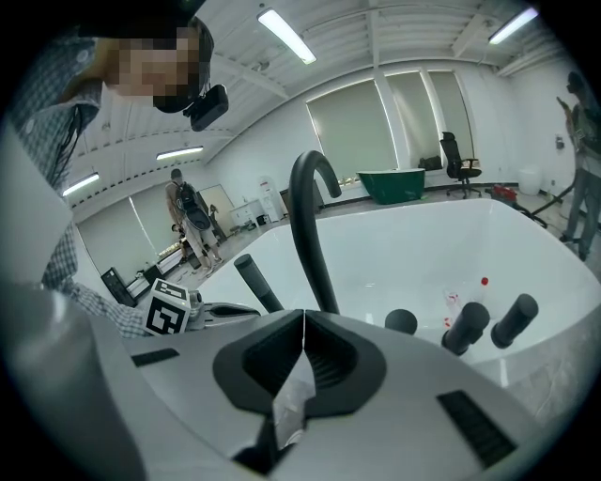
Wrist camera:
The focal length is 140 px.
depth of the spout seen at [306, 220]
0.13 meters.
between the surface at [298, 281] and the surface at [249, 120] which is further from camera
The surface at [249, 120].
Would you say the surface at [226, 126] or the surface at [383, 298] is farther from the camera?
The surface at [226, 126].
